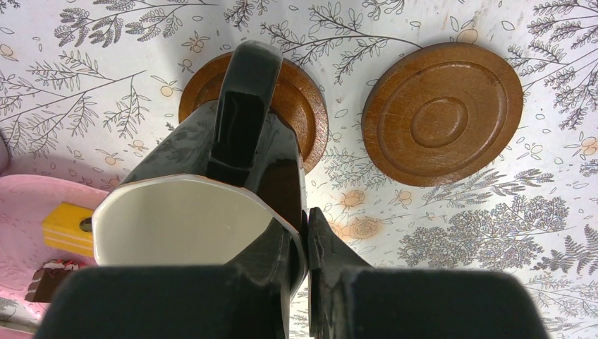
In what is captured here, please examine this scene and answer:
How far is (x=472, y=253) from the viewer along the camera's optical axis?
12.13 inches

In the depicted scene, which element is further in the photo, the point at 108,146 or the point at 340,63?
the point at 108,146

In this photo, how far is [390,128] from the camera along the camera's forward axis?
221 millimetres

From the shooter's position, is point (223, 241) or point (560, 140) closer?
point (223, 241)

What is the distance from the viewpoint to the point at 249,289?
38 mm

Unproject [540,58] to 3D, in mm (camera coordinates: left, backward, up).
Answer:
(-157, -198, 75)

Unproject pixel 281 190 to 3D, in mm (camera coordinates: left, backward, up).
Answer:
(9, -125, -7)

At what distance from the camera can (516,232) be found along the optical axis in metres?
0.290

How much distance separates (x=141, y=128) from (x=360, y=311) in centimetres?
24.9

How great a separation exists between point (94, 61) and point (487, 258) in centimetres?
38.7

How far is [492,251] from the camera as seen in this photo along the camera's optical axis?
12.02 inches

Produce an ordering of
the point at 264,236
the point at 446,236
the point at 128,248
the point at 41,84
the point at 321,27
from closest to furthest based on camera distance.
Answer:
the point at 264,236
the point at 128,248
the point at 321,27
the point at 41,84
the point at 446,236

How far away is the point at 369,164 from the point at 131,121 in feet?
0.626

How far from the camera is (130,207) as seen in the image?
4.86 inches

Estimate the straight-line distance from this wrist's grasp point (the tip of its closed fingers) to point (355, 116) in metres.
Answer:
0.106

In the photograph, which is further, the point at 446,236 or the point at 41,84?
the point at 446,236

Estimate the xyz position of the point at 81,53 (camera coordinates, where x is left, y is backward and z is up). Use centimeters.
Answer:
(15.0, -20.5, 8.1)

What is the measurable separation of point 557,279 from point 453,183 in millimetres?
194

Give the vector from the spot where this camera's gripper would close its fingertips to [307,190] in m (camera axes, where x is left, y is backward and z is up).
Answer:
(-0.006, -0.118, 0.003)

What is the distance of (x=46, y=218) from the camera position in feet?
0.860

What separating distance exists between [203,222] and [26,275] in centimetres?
33.1

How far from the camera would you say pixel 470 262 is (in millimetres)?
316

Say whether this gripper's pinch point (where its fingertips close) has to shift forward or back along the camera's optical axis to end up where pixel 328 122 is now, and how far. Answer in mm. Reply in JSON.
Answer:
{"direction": "forward", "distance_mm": 80}

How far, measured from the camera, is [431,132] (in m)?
0.225

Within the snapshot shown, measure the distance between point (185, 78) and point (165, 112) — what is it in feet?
0.111

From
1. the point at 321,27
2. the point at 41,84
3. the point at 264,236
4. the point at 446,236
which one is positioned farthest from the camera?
the point at 446,236

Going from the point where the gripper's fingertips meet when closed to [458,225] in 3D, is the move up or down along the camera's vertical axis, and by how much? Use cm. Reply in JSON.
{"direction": "down", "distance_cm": 3.1}
